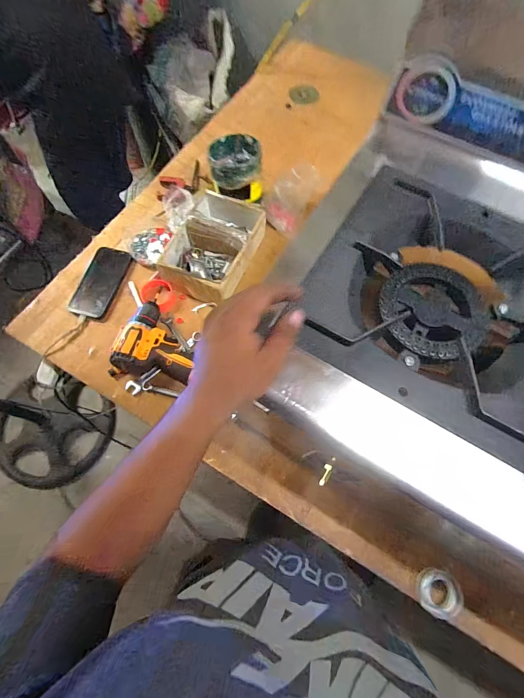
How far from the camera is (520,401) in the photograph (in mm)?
345

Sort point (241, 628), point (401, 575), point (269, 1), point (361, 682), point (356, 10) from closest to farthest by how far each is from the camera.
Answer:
1. point (361, 682)
2. point (241, 628)
3. point (401, 575)
4. point (356, 10)
5. point (269, 1)

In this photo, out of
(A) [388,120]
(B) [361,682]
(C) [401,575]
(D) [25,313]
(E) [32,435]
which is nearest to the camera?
(B) [361,682]

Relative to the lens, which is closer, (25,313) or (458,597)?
(458,597)

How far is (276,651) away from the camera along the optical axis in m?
0.248

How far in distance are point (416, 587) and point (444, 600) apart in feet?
0.169

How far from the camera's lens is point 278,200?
2.471ft

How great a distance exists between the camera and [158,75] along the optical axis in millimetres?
1171

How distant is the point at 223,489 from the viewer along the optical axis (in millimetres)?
1267

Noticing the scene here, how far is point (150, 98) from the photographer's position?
3.931ft

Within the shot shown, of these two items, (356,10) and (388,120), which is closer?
(388,120)

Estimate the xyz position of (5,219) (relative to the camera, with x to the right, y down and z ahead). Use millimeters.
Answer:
(-1128, -570, 1464)

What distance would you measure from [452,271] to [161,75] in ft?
4.220

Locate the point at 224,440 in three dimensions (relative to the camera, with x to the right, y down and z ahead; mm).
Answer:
(-68, 168, 609)

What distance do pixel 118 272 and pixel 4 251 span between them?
1177 mm

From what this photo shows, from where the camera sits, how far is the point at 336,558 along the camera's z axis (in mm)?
543

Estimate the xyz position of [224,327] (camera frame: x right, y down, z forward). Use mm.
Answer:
(-32, -18, 282)

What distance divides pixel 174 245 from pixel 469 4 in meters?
0.558

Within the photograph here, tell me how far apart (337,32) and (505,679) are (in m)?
2.140

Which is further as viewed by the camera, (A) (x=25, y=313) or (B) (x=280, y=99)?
(B) (x=280, y=99)

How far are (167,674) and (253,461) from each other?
397mm

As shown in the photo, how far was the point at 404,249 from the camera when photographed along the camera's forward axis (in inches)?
17.45

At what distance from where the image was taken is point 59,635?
0.272m
